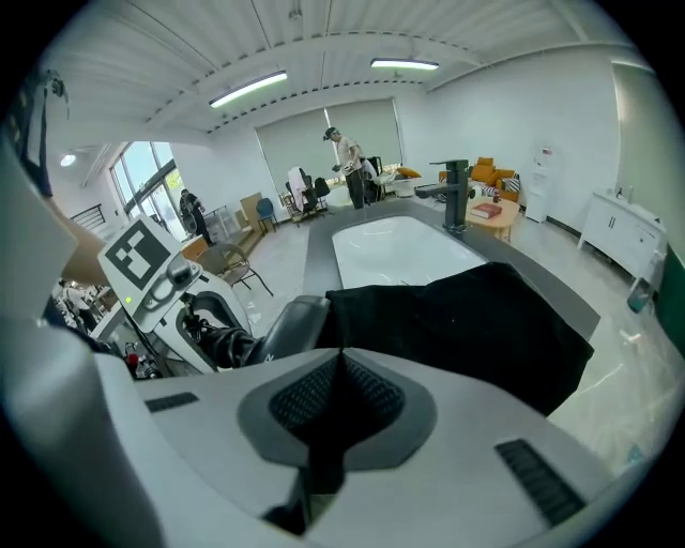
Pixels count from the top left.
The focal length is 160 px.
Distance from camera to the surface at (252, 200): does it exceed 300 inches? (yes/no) no
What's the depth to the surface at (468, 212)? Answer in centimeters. Maybe 115.8 centimeters.
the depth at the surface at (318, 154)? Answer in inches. Looks like 138.6 inches.
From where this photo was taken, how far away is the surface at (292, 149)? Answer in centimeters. Around 334.5 centimeters.
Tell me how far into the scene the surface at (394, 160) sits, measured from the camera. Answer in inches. Around 148.8 inches.
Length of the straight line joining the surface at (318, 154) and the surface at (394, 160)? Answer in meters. It comes to 2.029 meters.
